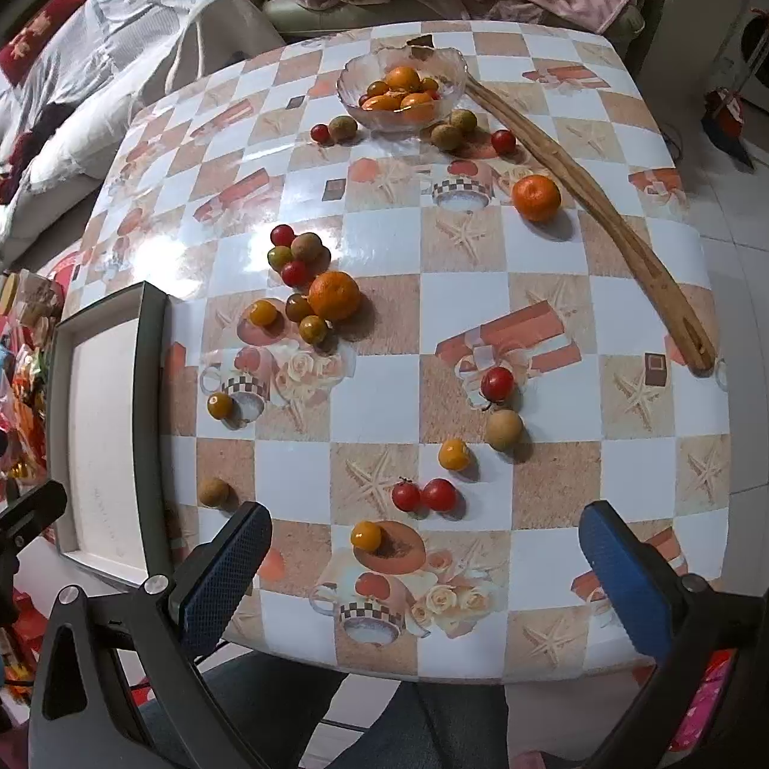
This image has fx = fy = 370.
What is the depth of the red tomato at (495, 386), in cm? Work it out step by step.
True size ≈ 2.4 cm
Opposite edges: (487, 399), (507, 369)
Apparent size = √((507 − 487)² + (399 − 369)²) = 36 px
Distance = focal length × true size ÷ apparent size = 370 × 2.4 ÷ 36 = 24.7 cm
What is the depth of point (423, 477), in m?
0.257
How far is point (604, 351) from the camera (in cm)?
25.0
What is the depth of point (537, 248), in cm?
26.3
